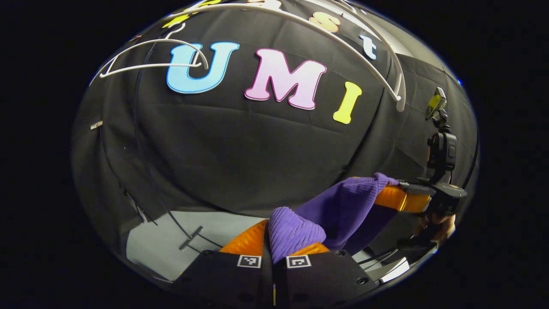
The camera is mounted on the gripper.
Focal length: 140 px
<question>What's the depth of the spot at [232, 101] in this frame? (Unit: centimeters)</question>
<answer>53.4</answer>
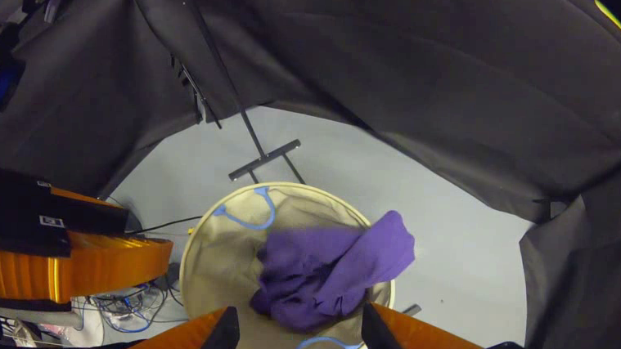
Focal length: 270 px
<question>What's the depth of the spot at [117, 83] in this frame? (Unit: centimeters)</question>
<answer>78.7</answer>
